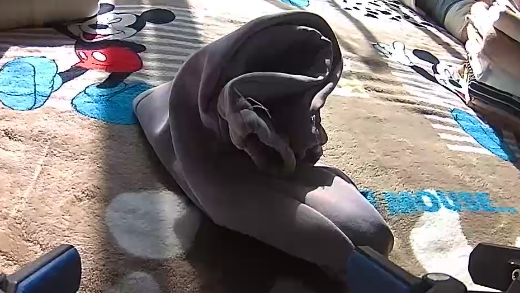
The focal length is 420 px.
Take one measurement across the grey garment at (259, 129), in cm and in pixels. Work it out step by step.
True span ~ 17.9 cm
Endpoints: (219, 39), (321, 266)
Span in the image = sqrt((321 - 219)**2 + (266 - 39)**2) = 249 px
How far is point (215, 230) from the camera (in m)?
0.310
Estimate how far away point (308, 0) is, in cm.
85.8
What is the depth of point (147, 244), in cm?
28.8
